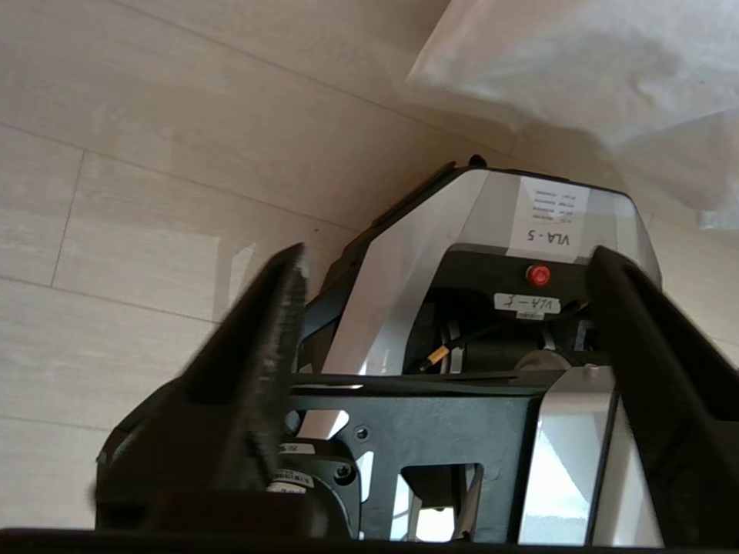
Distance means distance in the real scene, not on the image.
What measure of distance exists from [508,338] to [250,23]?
1.813 feet

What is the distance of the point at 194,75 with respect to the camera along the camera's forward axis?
0.69m

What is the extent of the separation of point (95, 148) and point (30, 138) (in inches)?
2.90

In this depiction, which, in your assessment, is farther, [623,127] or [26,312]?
[26,312]

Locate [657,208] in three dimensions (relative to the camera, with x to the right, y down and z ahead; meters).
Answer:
(0.548, -0.129, 0.904)

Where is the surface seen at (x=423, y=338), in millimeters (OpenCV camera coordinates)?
(71, 78, 629)

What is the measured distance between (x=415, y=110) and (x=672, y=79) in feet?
1.47

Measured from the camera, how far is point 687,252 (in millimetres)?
945

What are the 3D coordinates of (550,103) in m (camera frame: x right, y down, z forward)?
(0.189, -0.180, 0.505)

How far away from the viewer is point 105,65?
0.67 m

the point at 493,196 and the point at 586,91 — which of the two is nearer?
the point at 586,91

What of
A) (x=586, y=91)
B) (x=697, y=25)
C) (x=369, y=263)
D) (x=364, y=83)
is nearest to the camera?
(x=697, y=25)

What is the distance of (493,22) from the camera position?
43.7cm

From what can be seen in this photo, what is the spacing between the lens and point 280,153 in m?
0.74

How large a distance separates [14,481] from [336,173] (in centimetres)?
67.4

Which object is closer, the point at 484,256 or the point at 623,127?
the point at 623,127

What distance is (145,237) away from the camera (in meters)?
0.73

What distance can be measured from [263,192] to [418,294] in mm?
302

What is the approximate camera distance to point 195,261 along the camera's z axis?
75.5 centimetres

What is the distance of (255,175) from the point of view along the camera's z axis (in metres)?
0.74

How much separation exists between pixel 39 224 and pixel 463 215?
0.56m

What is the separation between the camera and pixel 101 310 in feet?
2.44

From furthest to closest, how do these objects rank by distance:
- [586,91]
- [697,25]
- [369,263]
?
[369,263] > [586,91] > [697,25]
